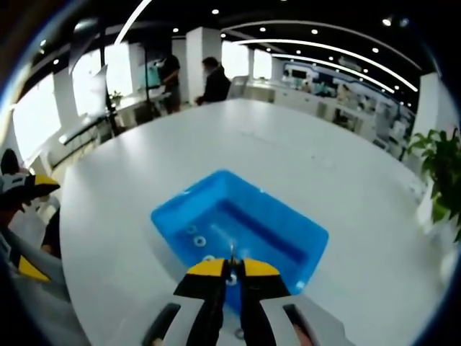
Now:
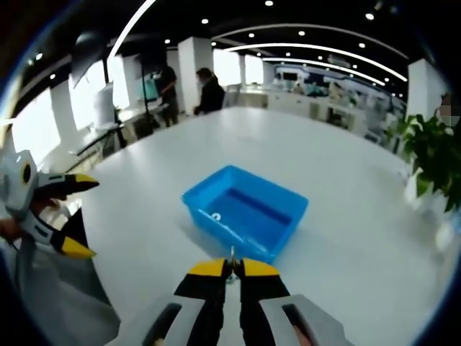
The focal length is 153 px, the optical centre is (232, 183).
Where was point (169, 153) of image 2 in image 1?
[159, 146]
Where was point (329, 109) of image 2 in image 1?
[336, 111]
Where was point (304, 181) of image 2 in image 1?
[316, 194]
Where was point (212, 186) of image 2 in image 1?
[199, 197]
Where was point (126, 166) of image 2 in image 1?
[111, 159]
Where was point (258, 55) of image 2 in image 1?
[268, 51]
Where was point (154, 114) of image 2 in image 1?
[155, 102]
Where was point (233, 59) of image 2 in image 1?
[241, 52]
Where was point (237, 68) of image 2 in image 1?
[245, 61]
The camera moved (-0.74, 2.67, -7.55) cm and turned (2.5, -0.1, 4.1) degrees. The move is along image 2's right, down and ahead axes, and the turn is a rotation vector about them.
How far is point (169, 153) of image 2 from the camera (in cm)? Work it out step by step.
Match in image 1: (159, 146)
Lens distortion: too large to triangulate
Depth: about 49.1 cm
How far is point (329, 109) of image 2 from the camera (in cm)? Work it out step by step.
Match in image 1: (336, 111)
Lens distortion: too large to triangulate
Depth: about 345.7 cm
